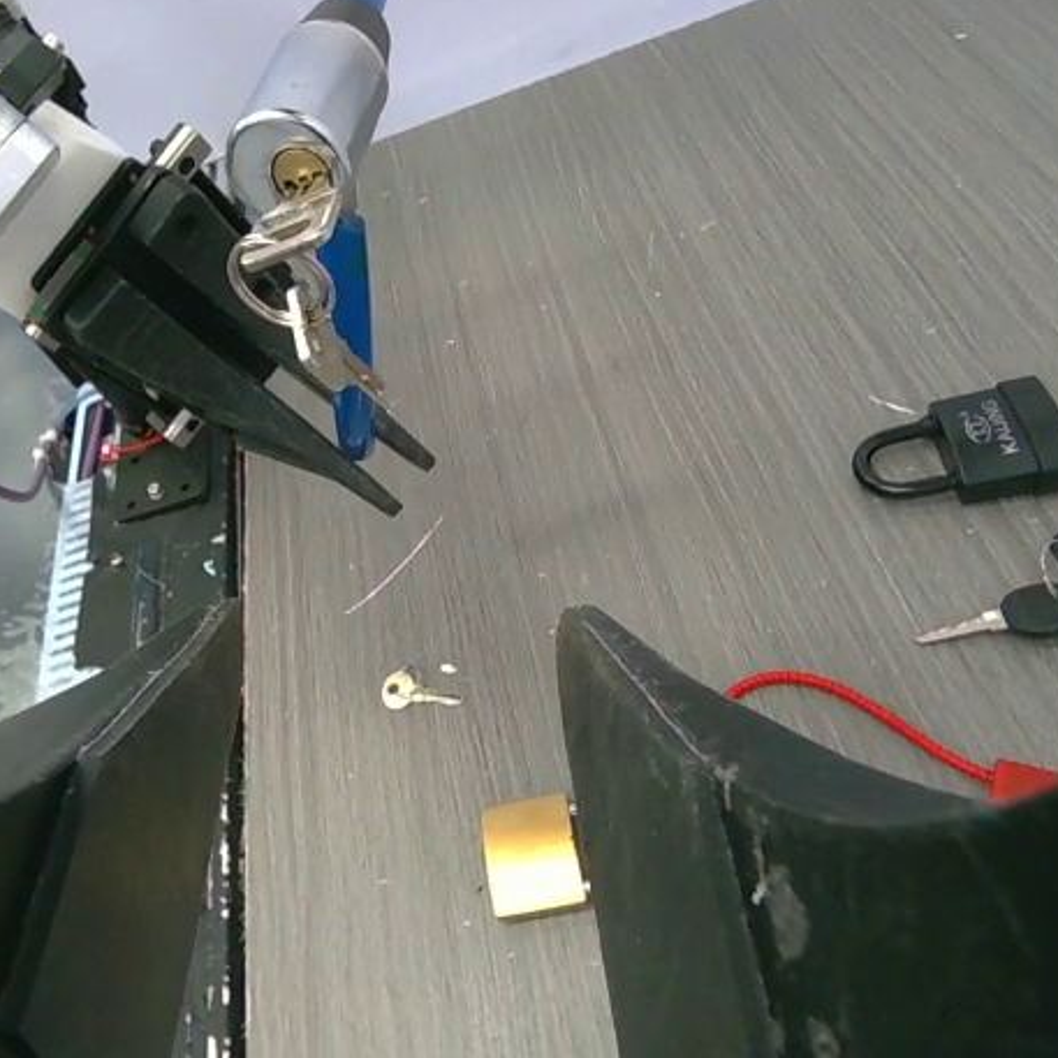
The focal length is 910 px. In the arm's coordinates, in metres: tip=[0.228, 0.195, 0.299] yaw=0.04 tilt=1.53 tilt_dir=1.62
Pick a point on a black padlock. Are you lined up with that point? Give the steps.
Black padlock: pixel (1003, 438)
Spot straight below the gripper: (599, 969)
Offset right in the image ≈ 0.215 m
Offset up in the image ≈ 0.204 m
Image right, in the arm's axes = (cos(yaw), sin(yaw)) = (cos(0.04), sin(0.04)) = (0.999, 0.040)
Image up, in the arm's axes = (-sin(yaw), cos(yaw)) = (-0.040, 0.999)
Move = offset right × image right + offset up × image up = 0.215 × (0.999, 0.040) + 0.204 × (-0.040, 0.999) = (0.207, 0.212) m
Goal = tip + move = (0.228, 0.195) + (0.207, 0.212) = (0.435, 0.407) m
Distance to move = √(0.207² + 0.212²) = 0.296 m
Lined up (within 0.02 m)? 0.296 ≥ 0.02, so no
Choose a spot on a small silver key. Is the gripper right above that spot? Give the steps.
Small silver key: pixel (406, 688)
Spot straight below the gripper: (599, 969)
Offset right in the image ≈ -0.083 m
Offset up in the image ≈ 0.137 m
Image right, in the arm's axes = (cos(yaw), sin(yaw)) = (cos(0.04), sin(0.04)) = (0.999, 0.040)
Image up, in the arm's axes = (-sin(yaw), cos(yaw)) = (-0.040, 0.999)
Move = offset right × image right + offset up × image up = -0.083 × (0.999, 0.040) + 0.137 × (-0.040, 0.999) = (-0.088, 0.134) m
Goal = tip + move = (0.228, 0.195) + (-0.088, 0.134) = (0.140, 0.329) m
Distance to move = √((-0.088)² + 0.134²) = 0.160 m
Lined up (within 0.02 m)? 0.160 ≥ 0.02, so no
